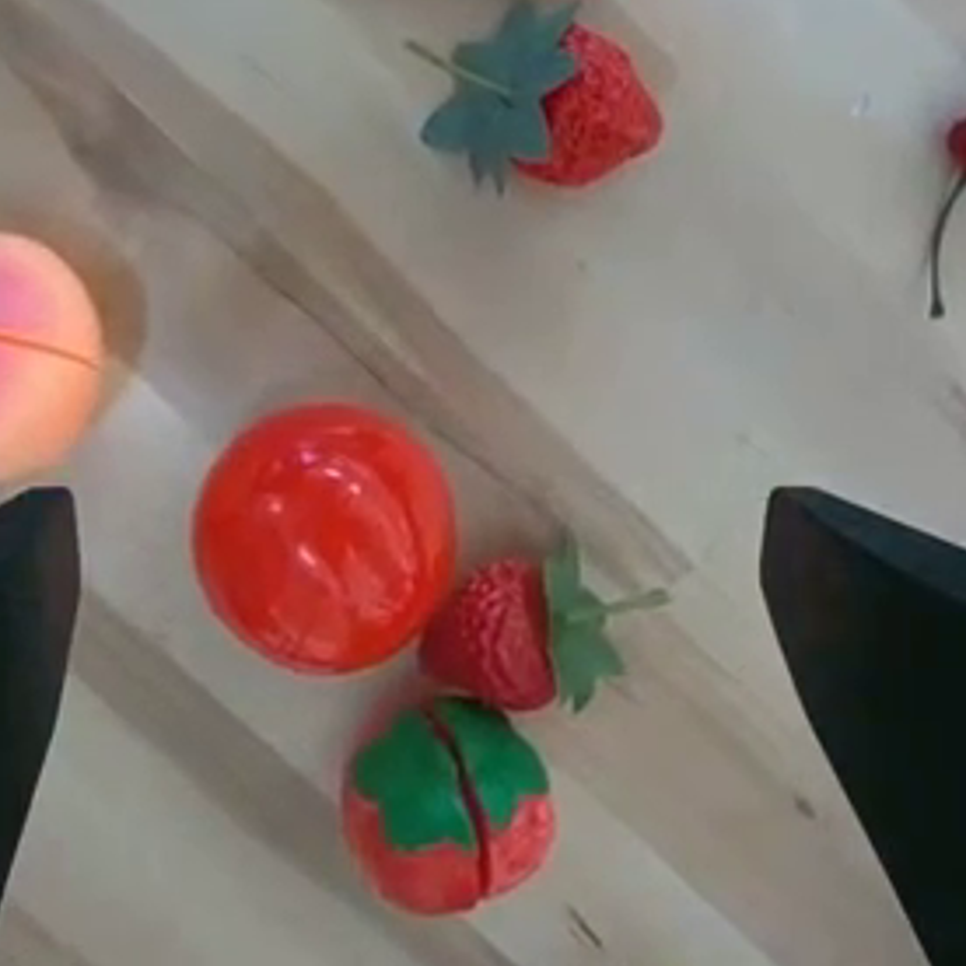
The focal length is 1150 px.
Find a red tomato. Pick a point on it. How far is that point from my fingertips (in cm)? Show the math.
Where the fingertips would meet: pixel (453, 537), depth ≈ 10.9 cm
Red tomato: pixel (320, 533), depth ≈ 22.4 cm
Ahead = object depth - fingertip depth = 22.4 - 10.9 = 11.5 cm
Right of the fingertips ≈ -1.5 cm
Down from the fingertips ≈ 1.9 cm
Distance = √(ahead² + right² + down²) = √(11.5² + (-1.5)² + 1.9²) = 11.8 cm
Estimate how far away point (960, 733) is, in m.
0.082
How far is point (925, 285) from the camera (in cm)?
25.5
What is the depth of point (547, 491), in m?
0.262
